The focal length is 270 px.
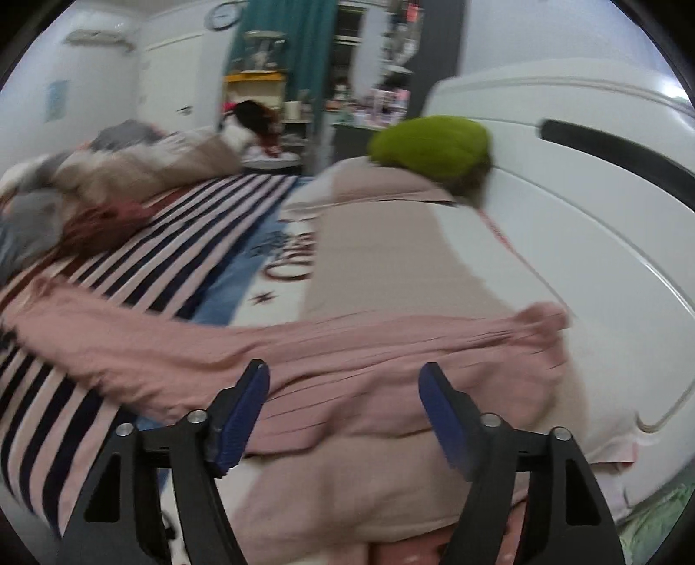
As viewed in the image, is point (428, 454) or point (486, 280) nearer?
point (428, 454)

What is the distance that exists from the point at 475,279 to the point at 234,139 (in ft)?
5.865

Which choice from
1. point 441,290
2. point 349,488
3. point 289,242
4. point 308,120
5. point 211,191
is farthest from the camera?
point 308,120

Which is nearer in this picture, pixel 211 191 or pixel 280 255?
pixel 280 255

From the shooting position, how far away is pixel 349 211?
56.5 centimetres

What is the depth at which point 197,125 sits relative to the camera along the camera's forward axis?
228.2 centimetres

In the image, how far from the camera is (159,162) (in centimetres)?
73.7

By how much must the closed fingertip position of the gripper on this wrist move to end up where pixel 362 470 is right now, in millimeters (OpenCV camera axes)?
(13, 81, 24)

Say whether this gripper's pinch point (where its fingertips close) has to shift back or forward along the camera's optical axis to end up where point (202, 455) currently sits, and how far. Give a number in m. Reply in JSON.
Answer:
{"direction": "back", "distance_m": 0.071}

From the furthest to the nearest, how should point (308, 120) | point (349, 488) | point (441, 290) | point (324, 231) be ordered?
point (308, 120)
point (324, 231)
point (441, 290)
point (349, 488)

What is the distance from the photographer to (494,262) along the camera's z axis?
425 millimetres

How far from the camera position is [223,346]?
0.946ft

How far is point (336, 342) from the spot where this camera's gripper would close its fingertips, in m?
0.106

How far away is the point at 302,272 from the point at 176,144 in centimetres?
87.1

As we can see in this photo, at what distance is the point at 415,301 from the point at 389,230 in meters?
0.200

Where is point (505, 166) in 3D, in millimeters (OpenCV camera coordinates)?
(400, -314, 506)

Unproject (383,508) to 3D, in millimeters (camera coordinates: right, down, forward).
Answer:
(28, 139, 133)

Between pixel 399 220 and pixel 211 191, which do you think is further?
pixel 211 191

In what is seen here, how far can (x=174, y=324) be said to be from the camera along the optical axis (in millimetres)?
333

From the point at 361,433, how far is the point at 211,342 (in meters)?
0.215

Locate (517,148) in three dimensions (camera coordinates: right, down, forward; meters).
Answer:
(0.415, -0.348, 0.458)

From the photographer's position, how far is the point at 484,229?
53.2 centimetres

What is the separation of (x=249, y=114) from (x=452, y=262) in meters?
1.916

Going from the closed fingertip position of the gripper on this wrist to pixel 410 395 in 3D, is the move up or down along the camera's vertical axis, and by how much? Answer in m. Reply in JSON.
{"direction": "down", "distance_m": 0.035}

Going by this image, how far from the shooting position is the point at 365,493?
140 millimetres

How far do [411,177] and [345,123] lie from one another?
91.0 cm

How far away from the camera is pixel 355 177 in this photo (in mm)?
672
